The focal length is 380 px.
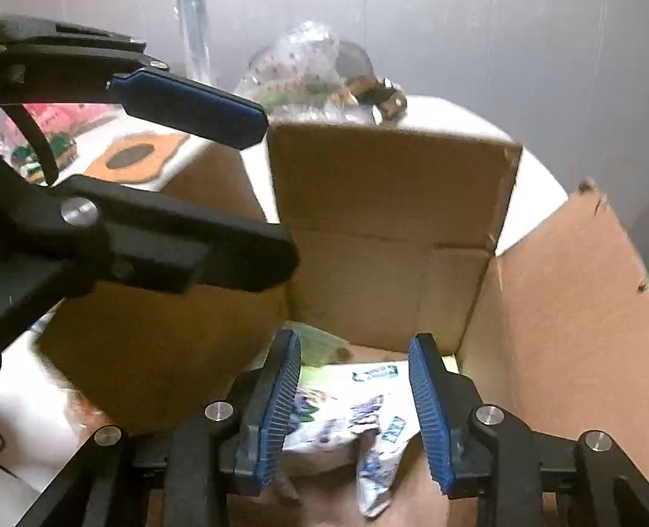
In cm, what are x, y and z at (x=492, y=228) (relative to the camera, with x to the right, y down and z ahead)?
(9.2, -1.9, 19.2)

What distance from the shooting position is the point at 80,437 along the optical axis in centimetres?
23.1

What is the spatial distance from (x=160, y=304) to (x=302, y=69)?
19.93 inches

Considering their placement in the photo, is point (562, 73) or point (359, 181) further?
point (562, 73)

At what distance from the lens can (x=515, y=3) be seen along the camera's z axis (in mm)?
847

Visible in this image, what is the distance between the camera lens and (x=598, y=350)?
11.0 cm

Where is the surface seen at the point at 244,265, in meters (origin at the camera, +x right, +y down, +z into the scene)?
(-0.020, 0.001, 0.092)

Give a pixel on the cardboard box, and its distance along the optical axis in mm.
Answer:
(393,223), 208 mm

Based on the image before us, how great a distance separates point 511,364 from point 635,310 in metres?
0.06

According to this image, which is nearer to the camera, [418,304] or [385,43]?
[418,304]

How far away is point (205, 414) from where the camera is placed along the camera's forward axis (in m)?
0.08

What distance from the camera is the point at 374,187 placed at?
195 millimetres

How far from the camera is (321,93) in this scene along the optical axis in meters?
0.59

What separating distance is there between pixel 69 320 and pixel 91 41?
10.3 cm

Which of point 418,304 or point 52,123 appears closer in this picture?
point 418,304

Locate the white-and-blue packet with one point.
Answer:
(350,418)

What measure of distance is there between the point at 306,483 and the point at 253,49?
123.8 centimetres

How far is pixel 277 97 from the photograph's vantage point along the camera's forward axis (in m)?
0.59

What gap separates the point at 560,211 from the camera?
164 mm
